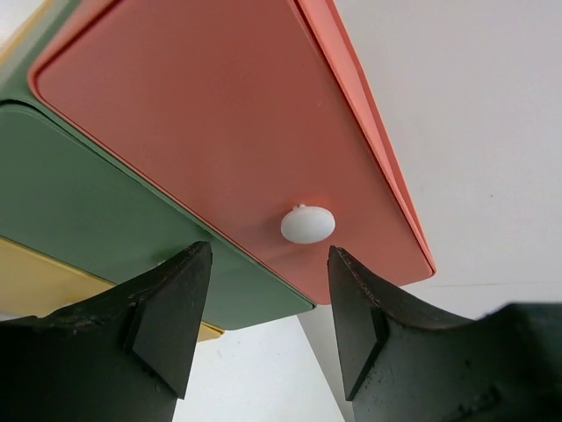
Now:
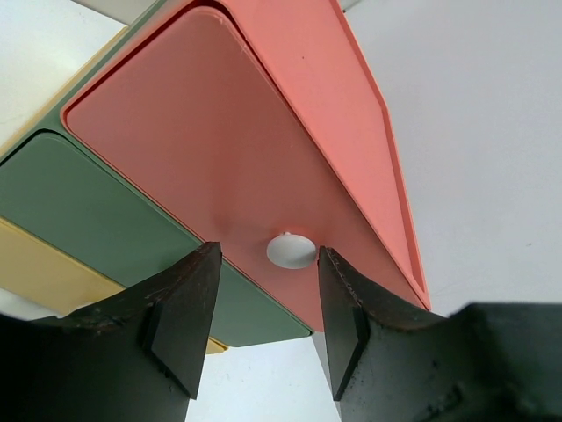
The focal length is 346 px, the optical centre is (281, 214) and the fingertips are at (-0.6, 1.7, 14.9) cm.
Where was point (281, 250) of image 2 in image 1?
[297, 225]
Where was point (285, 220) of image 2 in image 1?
[301, 191]
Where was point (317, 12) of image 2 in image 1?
out of view
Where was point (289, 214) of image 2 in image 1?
[306, 185]
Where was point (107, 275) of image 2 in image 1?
[94, 274]
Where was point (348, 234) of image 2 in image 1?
[368, 205]
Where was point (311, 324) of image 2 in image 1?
[316, 300]
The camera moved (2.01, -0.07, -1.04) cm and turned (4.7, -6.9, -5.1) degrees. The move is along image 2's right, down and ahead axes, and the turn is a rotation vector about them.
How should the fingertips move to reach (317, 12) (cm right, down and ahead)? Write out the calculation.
Match in image 1: out of view, so can't triangulate
Depth by eye: about 19.7 cm
Right of the camera = (x - centre x) * depth / focal length = (317 - 281) * 19.7 / 346 = 2.0 cm
Down from the camera = (y - centre y) * depth / focal length = (12 - 214) * 19.7 / 346 = -11.5 cm
From the fingertips = (right, down, depth) - fingertips = (2.0, -11.5, 19.7) - (-0.6, 1.7, 14.9) = (2.6, -13.2, 4.8) cm
Between the fingers? no
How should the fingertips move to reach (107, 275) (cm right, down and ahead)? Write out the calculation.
Match in image 1: (94, 274)
Lens distortion: small
Without the rotation = (94, 274) rotated by (-4.7, 6.9, 5.1) degrees = (137, 285)
Parallax in x = 137 - 107 = 30 px
Pixels from centre = 137 - 281 = -144 px
Depth = (focal length * move right - pixels from centre * move ahead) / parallax = (346 * 2.01 - (-144) * (-1.04)) / 30 = (695.46 - 149.76) / 30 = 545.7 / 30 = 18.2 cm
Right of the camera = (x - centre x) * depth / focal length = (107 - 281) * 18.2 / 346 = -9.2 cm
Down from the camera = (y - centre y) * depth / focal length = (275 - 214) * 18.2 / 346 = 3.2 cm
From the fingertips = (right, down, depth) - fingertips = (-9.2, 3.2, 18.2) - (-0.6, 1.7, 14.9) = (-8.6, 1.5, 3.3) cm
Between the fingers? no
